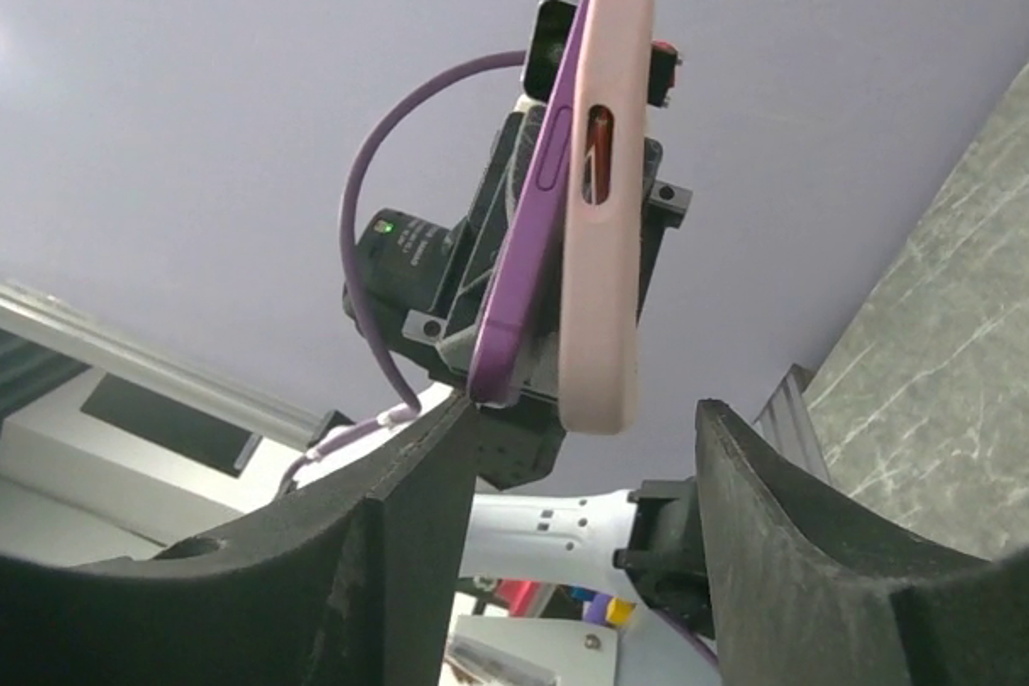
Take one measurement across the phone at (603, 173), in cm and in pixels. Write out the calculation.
Real size ~ 1.4 cm
Edge pixels: (568, 171), (641, 176)
Size in pixels = sqrt((641 - 568)**2 + (176 - 171)**2) = 73 px
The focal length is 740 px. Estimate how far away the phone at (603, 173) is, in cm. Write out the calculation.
Depth = focal length * real size / size in pixels = 740 * 1.4 / 73 = 14.2 cm
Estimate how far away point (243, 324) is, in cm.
78.7
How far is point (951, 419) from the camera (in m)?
0.483
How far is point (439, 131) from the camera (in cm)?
69.1
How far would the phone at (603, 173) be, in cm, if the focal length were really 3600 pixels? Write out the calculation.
Depth = focal length * real size / size in pixels = 3600 * 1.4 / 73 = 69.0 cm
